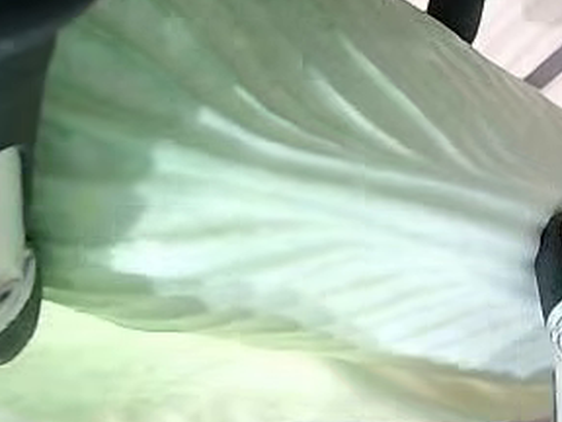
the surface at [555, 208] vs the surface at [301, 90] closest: surface at [301, 90]
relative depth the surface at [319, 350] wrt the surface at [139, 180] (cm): 2.7
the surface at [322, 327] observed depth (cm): 12.6
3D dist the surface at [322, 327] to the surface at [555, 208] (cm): 6.1
